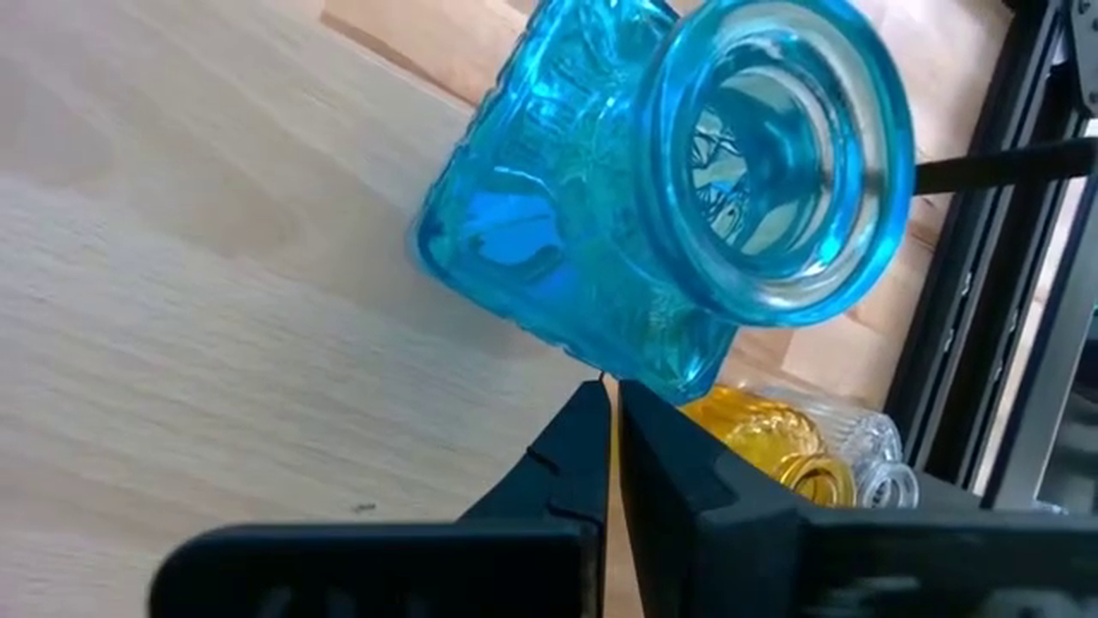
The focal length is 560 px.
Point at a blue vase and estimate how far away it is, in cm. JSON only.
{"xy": [669, 196], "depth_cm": 7.6}
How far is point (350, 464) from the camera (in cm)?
17.8
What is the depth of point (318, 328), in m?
0.17
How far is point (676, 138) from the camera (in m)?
0.07
